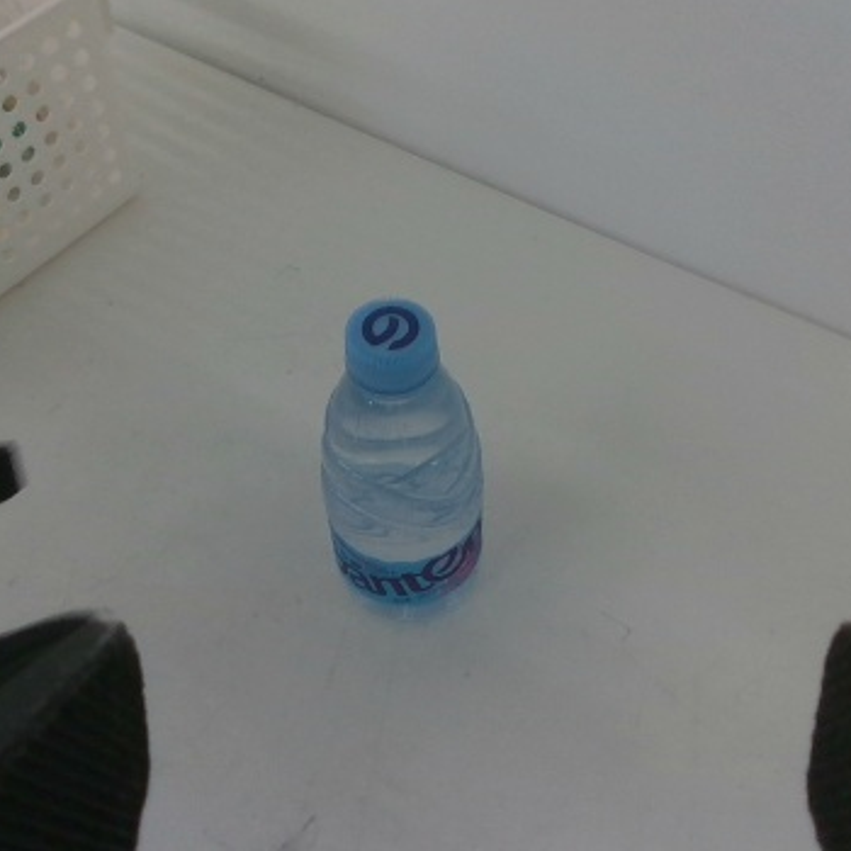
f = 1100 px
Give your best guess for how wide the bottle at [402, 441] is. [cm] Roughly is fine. 6 centimeters
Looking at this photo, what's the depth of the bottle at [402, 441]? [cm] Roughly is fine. 40 centimeters
